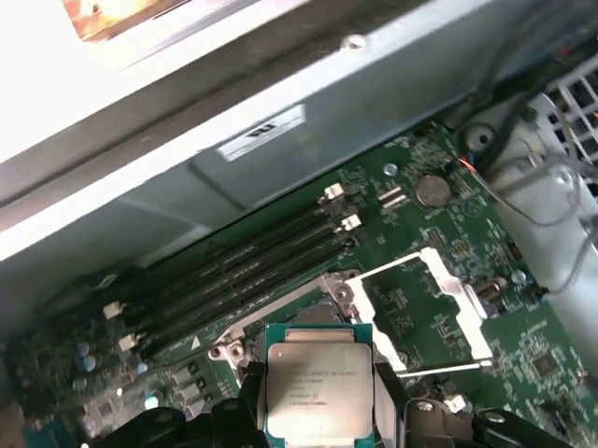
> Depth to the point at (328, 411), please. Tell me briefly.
Its depth is about 5.6 inches.
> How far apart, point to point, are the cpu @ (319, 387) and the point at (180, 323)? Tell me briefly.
4.3 inches
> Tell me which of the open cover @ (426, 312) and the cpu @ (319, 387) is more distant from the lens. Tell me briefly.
The open cover is deeper.
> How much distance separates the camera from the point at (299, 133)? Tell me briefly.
Roughly 5.4 inches from the viewpoint.
